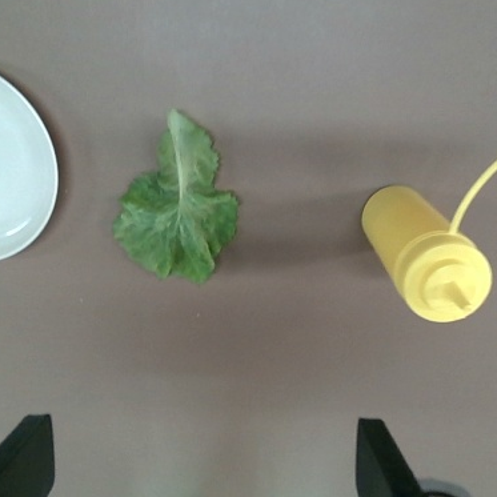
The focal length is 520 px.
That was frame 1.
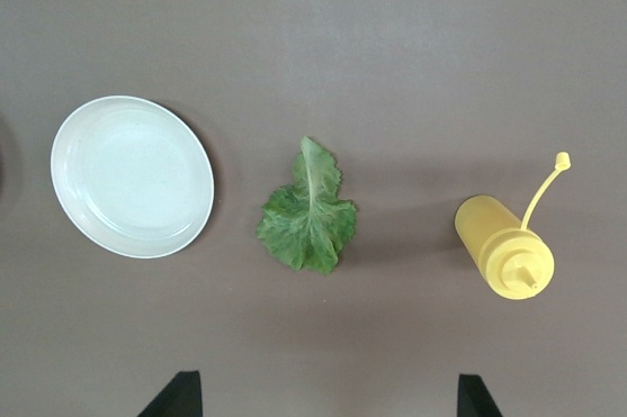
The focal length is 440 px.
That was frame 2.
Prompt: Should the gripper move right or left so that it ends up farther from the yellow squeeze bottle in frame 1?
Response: left

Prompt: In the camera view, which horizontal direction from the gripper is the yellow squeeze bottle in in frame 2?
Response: right

